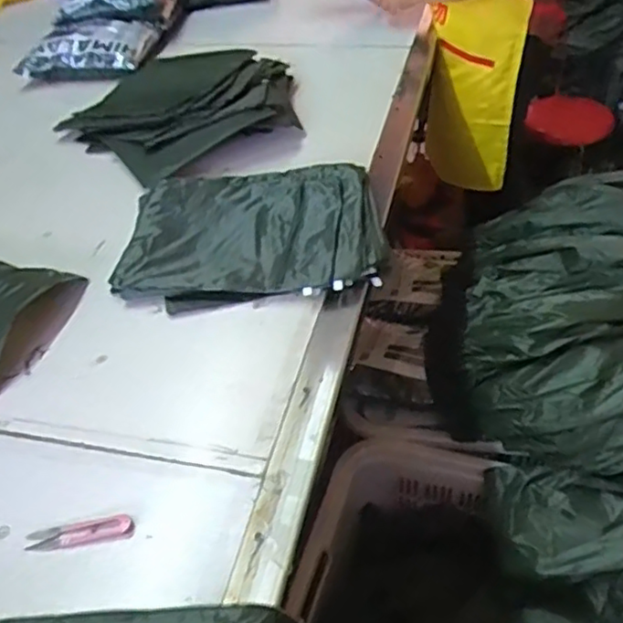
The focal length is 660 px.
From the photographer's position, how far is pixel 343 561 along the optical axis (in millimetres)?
1148

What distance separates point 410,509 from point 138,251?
2.200ft

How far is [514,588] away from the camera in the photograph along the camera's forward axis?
105.6 centimetres

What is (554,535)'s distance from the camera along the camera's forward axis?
1076mm

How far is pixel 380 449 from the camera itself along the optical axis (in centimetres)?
117.6

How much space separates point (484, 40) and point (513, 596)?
121.9cm

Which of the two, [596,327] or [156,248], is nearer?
[156,248]

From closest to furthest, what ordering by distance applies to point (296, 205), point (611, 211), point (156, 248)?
point (156, 248)
point (296, 205)
point (611, 211)

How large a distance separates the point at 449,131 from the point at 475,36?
233 mm

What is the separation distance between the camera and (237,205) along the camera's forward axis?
1.049 metres

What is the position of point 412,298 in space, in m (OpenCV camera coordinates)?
(0.231, -0.030, 1.501)

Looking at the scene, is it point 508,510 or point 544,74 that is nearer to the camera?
point 508,510

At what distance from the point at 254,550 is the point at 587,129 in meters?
1.808

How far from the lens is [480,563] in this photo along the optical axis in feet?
3.595

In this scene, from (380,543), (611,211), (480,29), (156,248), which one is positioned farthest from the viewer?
(480,29)

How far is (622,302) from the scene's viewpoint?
1.108m

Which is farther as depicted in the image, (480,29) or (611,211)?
(480,29)

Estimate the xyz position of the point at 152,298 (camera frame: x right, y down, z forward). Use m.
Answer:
(-0.215, -0.018, 0.884)

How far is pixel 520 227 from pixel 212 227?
27.59 inches

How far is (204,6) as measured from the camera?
1.947 metres

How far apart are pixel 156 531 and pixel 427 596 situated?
614mm

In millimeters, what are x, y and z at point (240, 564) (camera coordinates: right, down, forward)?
(-65, 231, 601)

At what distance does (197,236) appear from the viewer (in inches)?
38.66
